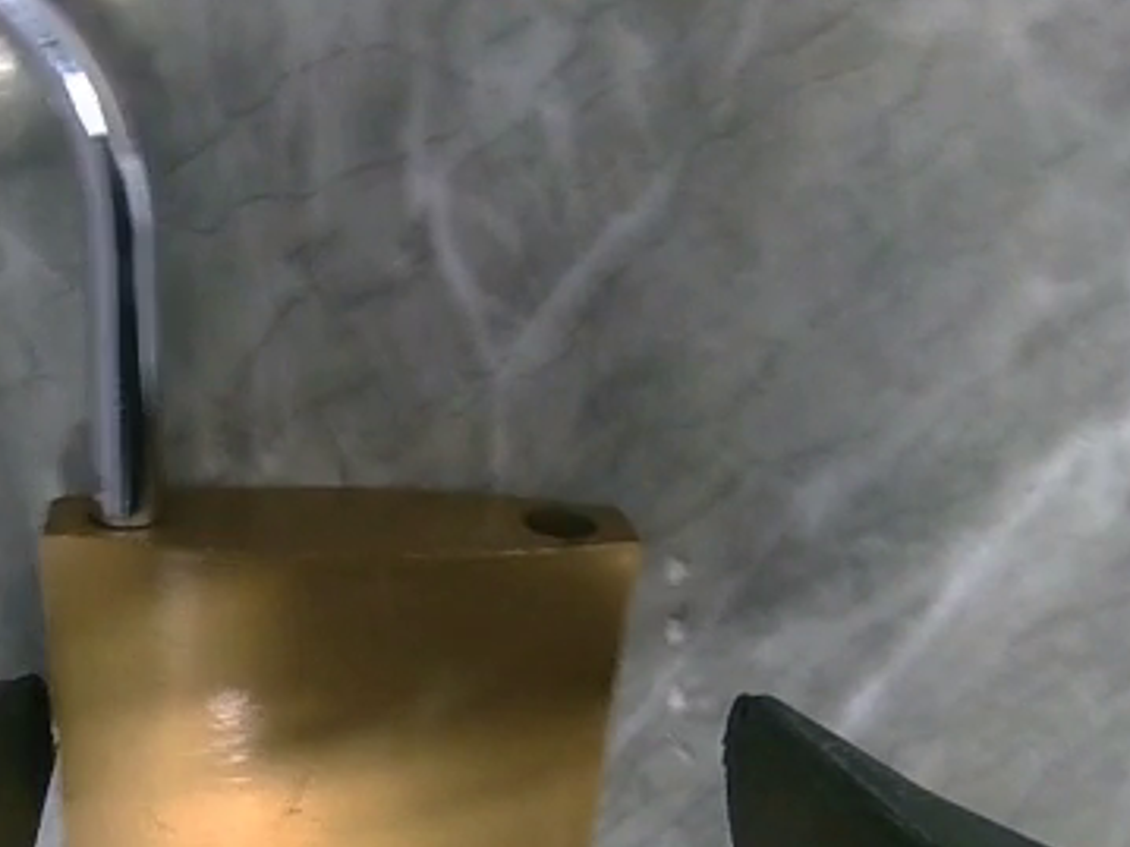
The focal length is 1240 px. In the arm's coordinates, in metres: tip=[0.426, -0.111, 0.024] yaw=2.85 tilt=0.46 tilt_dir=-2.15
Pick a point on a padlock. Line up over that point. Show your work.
Padlock: at (332, 697)
Where the gripper would land: (387, 717)
Gap right in the picture ≈ -0.006 m
Gap up in the picture ≈ 0.007 m
Picture right, in the arm's axes = (cos(yaw), sin(yaw)) = (cos(2.85), sin(2.85)) = (-0.958, 0.287)
Picture up, in the arm's axes = (-sin(yaw), cos(yaw)) = (-0.287, -0.958)
Move = gap right × picture right + gap up × picture up = -0.006 × (-0.958, 0.287) + 0.007 × (-0.287, -0.958) = (0.004, -0.008) m
Target = tip + move = (0.426, -0.111) + (0.004, -0.008) = (0.430, -0.119) m
Length of the move = √(0.004² + (-0.008)²) = 0.009 m
Lined up to begin with (within 0.02 m)? 0.009 < 0.02, so yes
